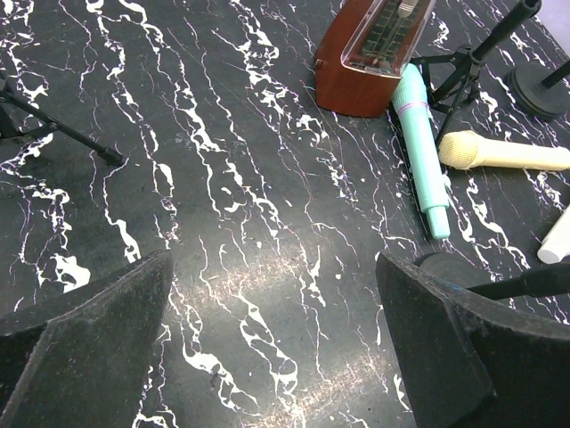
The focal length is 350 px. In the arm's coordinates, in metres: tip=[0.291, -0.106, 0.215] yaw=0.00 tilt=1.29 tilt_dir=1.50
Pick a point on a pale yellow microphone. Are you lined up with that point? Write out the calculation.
Pale yellow microphone: pixel (464, 151)
Where the gripper would land if it went straight down: (221, 318)
Error right in the image ≈ 0.277 m
Error up in the image ≈ 0.204 m
Image right, in the arm's axes = (cos(yaw), sin(yaw)) = (cos(0.00), sin(0.00)) = (1.000, 0.000)
Image up, in the arm's axes = (-sin(yaw), cos(yaw)) = (0.000, 1.000)
Move = error right · image right + error up · image up = 0.277 · (1.000, 0.000) + 0.204 · (0.000, 1.000) = (0.277, 0.204) m
Target = tip + move = (0.291, -0.106) + (0.277, 0.204) = (0.568, 0.098) m
Length of the move = √(0.277² + 0.204²) = 0.344 m
Lined up (within 0.02 m)? 0.344 ≥ 0.02, so no
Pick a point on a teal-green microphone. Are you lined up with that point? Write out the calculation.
Teal-green microphone: pixel (411, 95)
Where the gripper would land if it went straight down: (221, 318)
Error right in the image ≈ 0.215 m
Error up in the image ≈ 0.277 m
Image right, in the arm's axes = (cos(yaw), sin(yaw)) = (cos(0.00), sin(0.00)) = (1.000, 0.000)
Image up, in the arm's axes = (-sin(yaw), cos(yaw)) = (0.000, 1.000)
Move = error right · image right + error up · image up = 0.215 · (1.000, 0.000) + 0.277 · (0.000, 1.000) = (0.215, 0.277) m
Target = tip + move = (0.291, -0.106) + (0.215, 0.277) = (0.506, 0.171) m
Length of the move = √(0.215² + 0.277²) = 0.351 m
Lined up (within 0.02 m)? 0.351 ≥ 0.02, so no
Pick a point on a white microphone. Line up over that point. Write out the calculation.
White microphone: pixel (555, 249)
Where the gripper would land if it went straight down: (221, 318)
Error right in the image ≈ 0.403 m
Error up in the image ≈ 0.094 m
Image right, in the arm's axes = (cos(yaw), sin(yaw)) = (cos(0.00), sin(0.00)) = (1.000, 0.000)
Image up, in the arm's axes = (-sin(yaw), cos(yaw)) = (0.000, 1.000)
Move = error right · image right + error up · image up = 0.403 · (1.000, 0.000) + 0.094 · (0.000, 1.000) = (0.403, 0.094) m
Target = tip + move = (0.291, -0.106) + (0.403, 0.094) = (0.694, -0.012) m
Length of the move = √(0.403² + 0.094²) = 0.414 m
Lined up already (within 0.02 m)? 0.414 ≥ 0.02, so no
